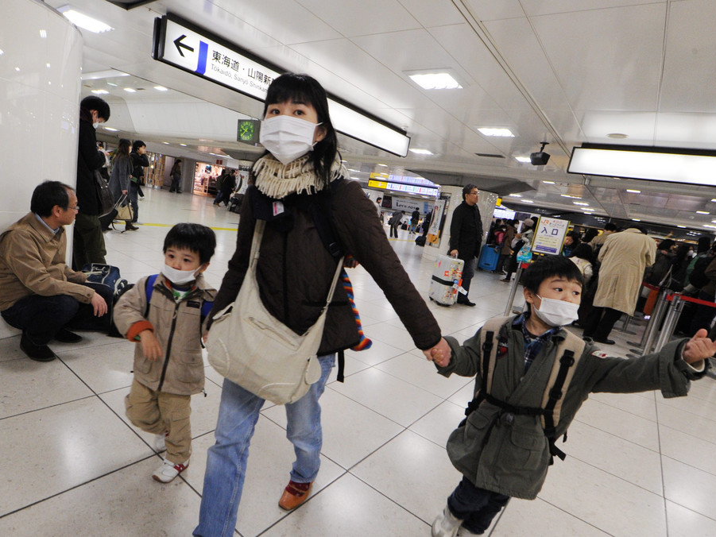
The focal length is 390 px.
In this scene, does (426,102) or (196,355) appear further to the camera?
(426,102)

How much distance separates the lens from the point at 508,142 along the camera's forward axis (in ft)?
25.2

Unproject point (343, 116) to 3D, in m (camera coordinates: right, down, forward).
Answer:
(-0.25, -2.47, 6.33)

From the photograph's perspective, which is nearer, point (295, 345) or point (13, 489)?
point (295, 345)

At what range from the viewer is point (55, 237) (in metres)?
2.69

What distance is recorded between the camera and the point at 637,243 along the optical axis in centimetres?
530

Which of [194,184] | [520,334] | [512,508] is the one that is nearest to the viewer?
[520,334]

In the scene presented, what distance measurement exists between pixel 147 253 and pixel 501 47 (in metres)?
5.61

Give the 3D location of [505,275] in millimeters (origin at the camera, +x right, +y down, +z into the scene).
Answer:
(4453, 208, 11928)

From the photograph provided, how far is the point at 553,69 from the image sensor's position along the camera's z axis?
413 cm

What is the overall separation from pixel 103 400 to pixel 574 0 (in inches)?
165

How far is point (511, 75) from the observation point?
442 centimetres

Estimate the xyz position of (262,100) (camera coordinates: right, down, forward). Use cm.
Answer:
(-135, -236, 545)

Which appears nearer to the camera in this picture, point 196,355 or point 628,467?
point 196,355

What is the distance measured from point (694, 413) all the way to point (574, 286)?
11.2ft

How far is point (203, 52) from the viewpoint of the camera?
14.4 ft

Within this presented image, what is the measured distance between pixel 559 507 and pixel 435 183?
1413cm

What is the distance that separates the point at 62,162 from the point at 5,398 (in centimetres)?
184

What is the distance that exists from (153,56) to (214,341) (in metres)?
4.15

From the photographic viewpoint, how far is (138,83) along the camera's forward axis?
31.5ft

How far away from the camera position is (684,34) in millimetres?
3114

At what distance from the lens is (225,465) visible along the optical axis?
130 cm

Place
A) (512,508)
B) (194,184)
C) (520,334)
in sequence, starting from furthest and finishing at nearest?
(194,184) → (512,508) → (520,334)
